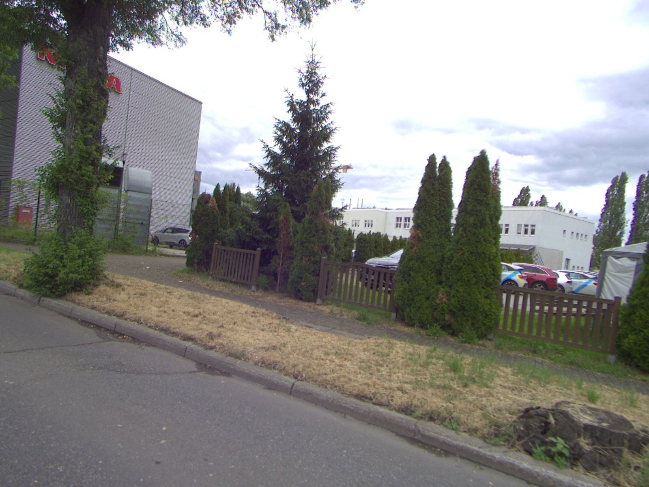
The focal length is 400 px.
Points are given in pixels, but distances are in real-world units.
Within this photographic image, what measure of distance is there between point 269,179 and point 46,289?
7210mm

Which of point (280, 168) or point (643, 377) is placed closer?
point (643, 377)

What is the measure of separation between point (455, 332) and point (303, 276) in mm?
3716

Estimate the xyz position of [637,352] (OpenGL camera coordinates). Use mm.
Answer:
(5007, -1677, -6686)

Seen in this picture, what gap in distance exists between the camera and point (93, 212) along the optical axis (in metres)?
7.57

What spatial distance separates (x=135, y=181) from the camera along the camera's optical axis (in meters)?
19.7

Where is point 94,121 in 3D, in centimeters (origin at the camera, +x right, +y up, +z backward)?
(-439, 223, -743)

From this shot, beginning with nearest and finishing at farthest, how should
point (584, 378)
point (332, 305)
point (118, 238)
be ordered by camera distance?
point (584, 378), point (332, 305), point (118, 238)

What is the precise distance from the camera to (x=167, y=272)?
535 inches

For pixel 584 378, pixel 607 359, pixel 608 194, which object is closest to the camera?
pixel 584 378

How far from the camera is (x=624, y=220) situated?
79666 mm

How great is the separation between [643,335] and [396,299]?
13.2 feet

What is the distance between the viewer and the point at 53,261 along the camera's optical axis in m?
6.81

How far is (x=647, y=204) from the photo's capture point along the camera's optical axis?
253ft

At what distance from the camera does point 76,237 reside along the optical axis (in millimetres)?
7413

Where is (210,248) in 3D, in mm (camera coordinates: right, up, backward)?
(-3761, -163, -12941)

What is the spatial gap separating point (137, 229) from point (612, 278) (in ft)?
63.0

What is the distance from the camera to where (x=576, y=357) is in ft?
23.3

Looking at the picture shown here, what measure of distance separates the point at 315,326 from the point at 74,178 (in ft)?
17.4

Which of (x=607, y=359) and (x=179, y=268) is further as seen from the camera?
(x=179, y=268)

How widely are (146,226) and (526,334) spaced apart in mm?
17949

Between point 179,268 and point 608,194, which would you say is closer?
point 179,268

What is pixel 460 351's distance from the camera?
7033 millimetres
